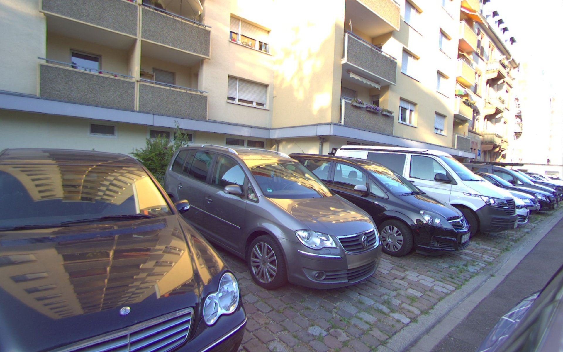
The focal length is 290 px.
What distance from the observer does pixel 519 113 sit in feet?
117

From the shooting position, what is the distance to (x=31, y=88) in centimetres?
943

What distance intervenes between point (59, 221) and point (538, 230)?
1084cm

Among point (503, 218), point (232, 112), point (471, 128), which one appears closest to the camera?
point (503, 218)

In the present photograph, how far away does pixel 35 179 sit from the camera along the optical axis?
3068 mm

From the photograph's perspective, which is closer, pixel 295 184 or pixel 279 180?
pixel 295 184

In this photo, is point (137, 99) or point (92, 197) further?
point (137, 99)

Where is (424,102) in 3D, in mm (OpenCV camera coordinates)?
(9293, -4304, 18468)

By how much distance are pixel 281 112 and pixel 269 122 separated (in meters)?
0.92

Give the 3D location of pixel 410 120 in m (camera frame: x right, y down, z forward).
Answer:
(8.12, -3.10, 17.79)

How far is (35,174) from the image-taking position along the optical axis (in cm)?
298

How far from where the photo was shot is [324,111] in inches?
502

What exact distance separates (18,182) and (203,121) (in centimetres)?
967

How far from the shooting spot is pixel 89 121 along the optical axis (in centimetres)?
1057

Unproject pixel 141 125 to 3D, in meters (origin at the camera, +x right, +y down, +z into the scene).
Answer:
(-5.45, -1.80, 11.60)

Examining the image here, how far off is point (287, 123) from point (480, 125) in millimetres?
22399

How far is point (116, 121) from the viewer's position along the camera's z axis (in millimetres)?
11068

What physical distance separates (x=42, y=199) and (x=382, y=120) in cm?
1406

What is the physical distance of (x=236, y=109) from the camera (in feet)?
46.1

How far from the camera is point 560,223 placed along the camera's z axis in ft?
30.7

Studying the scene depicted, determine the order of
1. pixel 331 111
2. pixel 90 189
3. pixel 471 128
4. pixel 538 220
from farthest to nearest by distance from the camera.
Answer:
pixel 471 128
pixel 331 111
pixel 538 220
pixel 90 189

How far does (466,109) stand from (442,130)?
3506 millimetres

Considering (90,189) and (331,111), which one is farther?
(331,111)
